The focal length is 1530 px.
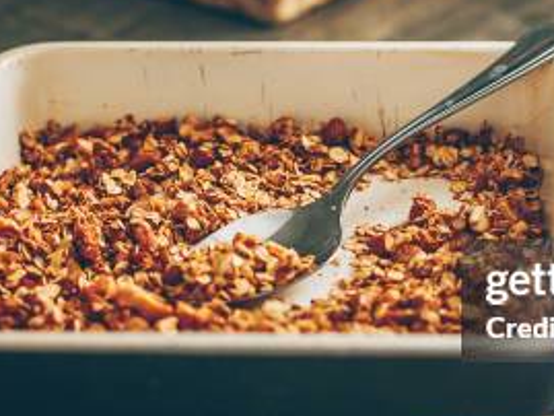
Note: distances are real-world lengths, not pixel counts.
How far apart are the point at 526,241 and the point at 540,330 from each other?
127 mm

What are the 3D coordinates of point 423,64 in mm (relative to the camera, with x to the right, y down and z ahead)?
(78, -76, 809)

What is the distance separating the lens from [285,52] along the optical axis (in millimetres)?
816

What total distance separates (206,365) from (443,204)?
0.75 ft

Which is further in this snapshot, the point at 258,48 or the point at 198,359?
the point at 258,48

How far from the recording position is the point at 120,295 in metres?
0.67

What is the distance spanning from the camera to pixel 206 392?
0.60 meters

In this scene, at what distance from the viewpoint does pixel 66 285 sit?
70 centimetres

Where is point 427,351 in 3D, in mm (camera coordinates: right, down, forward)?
(57, 54, 578)

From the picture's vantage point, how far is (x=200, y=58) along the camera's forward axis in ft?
2.69

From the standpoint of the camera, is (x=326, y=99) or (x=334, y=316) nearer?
(x=334, y=316)

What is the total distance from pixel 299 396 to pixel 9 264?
0.59 ft

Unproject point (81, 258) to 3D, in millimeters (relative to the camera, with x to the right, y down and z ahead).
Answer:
(-93, 24, 732)

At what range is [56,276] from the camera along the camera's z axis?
71cm

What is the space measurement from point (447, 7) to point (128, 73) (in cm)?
38

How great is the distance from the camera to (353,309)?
67 cm

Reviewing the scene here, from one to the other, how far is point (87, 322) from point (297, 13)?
0.50 m

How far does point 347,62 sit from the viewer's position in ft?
2.67

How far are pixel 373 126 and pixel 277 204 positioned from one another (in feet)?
0.28

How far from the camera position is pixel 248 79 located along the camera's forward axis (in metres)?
0.82

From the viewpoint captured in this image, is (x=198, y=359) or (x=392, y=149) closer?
(x=198, y=359)
